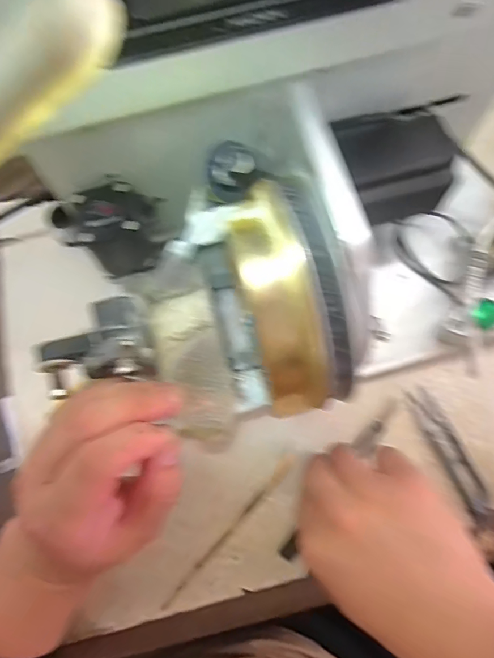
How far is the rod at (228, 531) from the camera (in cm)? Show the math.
Edges: (293, 456), (162, 611)
Physical size parallel to the image plane ≈ 15.5 cm
Size in the image = √((293 − 162)² + (611 − 456)²) = 203 px
Focal length ≈ 450 px
Depth = focal length × physical size / size in the image = 450 × 15.5 / 203 = 34.4 cm
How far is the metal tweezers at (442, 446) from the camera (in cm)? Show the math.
Edges: (409, 391), (485, 517)
Physical size parallel to the image plane ≈ 11.7 cm
Size in the image = √((485 − 409)² + (517 − 391)²) = 147 px
Depth = focal length × physical size / size in the image = 450 × 11.7 / 147 = 35.8 cm
